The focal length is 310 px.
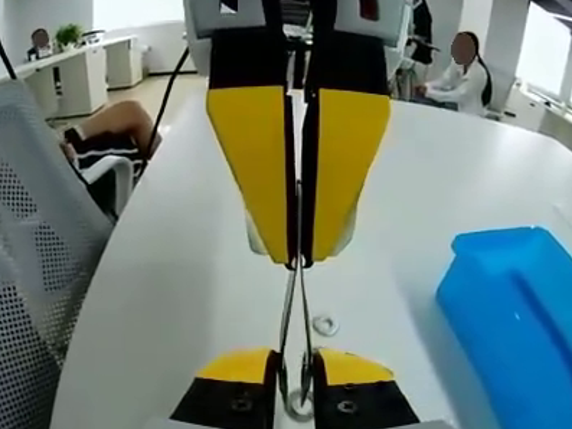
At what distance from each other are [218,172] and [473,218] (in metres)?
0.29

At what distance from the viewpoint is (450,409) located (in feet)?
0.43

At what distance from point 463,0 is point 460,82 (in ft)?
9.68

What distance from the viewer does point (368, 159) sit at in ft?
0.25

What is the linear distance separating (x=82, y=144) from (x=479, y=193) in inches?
35.88

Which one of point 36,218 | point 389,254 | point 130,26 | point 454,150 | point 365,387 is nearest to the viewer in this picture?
point 365,387

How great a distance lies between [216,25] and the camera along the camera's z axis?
0.08 m

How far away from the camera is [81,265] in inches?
8.17

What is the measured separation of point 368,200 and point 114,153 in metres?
0.78

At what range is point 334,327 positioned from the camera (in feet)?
0.59

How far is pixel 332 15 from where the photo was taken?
0.08 meters

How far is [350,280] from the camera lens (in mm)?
215

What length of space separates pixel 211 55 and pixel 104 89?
12.441 feet

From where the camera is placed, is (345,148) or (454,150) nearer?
(345,148)

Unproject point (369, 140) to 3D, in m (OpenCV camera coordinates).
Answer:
(0.022, -0.020, 0.077)

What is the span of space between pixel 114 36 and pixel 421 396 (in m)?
5.13

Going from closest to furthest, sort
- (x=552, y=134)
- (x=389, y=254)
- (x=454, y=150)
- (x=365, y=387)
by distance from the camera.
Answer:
(x=365, y=387) → (x=389, y=254) → (x=454, y=150) → (x=552, y=134)

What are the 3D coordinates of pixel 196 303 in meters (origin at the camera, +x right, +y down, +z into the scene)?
(-0.059, 0.058, 0.187)

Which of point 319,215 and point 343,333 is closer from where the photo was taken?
point 319,215

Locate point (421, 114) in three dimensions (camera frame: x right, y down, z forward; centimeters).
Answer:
(30.7, -22.9, 62.0)

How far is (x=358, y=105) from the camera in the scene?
3.03 inches

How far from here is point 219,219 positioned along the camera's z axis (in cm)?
25.9

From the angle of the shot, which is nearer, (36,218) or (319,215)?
(319,215)
